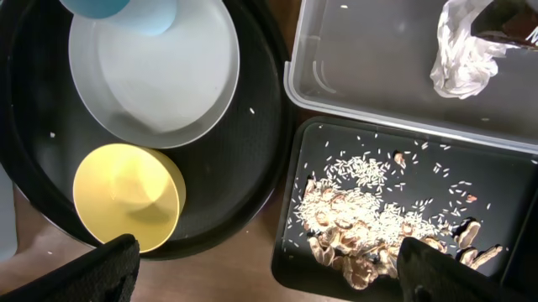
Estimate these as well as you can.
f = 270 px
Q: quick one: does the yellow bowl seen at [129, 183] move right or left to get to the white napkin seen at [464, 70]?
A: right
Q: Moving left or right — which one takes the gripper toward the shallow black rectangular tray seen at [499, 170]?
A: right
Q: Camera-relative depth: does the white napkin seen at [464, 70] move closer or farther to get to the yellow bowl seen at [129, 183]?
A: farther
